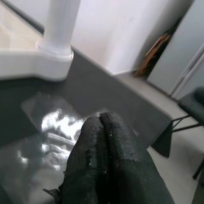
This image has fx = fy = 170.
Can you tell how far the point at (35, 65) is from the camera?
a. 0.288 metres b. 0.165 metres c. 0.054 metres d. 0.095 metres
a
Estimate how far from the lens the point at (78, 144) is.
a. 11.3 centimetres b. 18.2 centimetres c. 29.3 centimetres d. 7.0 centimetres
d
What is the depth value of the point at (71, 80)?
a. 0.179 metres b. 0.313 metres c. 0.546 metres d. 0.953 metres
b
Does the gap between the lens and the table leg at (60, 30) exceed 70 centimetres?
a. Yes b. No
b
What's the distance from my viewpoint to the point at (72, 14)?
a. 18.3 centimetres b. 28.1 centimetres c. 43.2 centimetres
b
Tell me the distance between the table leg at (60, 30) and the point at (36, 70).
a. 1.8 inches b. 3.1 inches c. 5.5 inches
b
